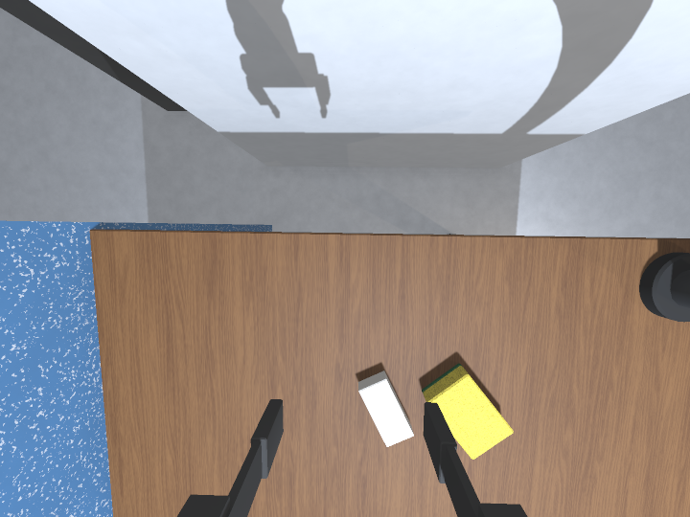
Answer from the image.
| the sponge @ column 468, row 412 offset from gripper (L/R) | Right by 0.152 m. |
| the block @ column 385, row 409 left-right relation to gripper | Right. |
| the sponge @ column 468, row 412 depth along approach from the fingertips | 0.217 m. |
| forward end effector travel left to the block @ column 385, row 409 | 0.226 m. |
| left or right from the fingertips to pixel column 404, row 342 | Right. |
| pixel column 516, row 278 side relative to gripper (left/right) | Right. |
| pixel column 144, row 319 side relative to gripper (left/right) | Left. |
